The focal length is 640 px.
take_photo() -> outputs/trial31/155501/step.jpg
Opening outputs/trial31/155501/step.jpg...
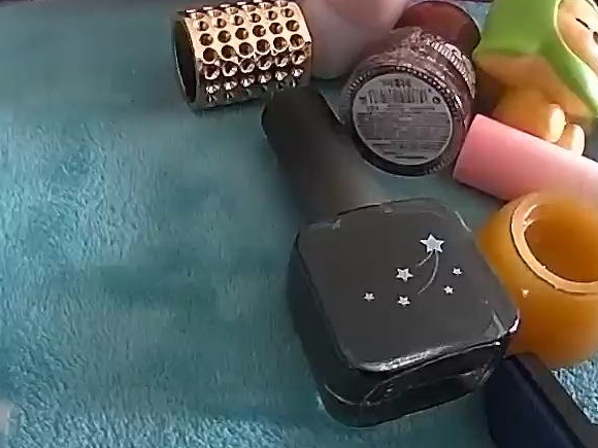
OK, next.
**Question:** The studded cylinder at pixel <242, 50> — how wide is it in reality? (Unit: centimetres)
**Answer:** 2.4 centimetres

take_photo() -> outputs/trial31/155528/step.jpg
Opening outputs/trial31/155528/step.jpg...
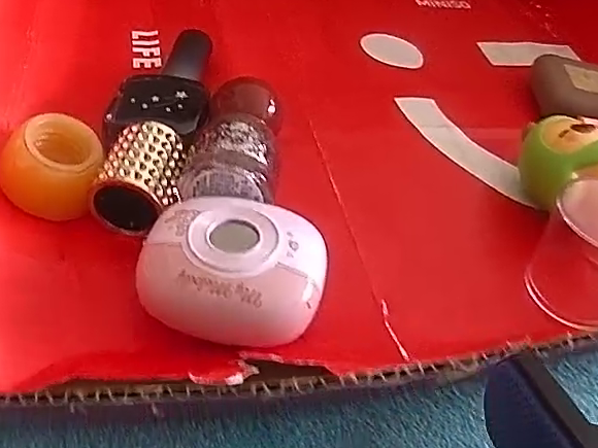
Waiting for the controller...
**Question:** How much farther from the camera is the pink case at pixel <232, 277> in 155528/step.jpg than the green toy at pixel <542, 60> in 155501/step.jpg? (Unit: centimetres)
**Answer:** 2.6 centimetres

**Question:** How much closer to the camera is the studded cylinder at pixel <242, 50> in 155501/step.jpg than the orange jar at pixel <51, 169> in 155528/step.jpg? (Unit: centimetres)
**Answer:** 4.2 centimetres

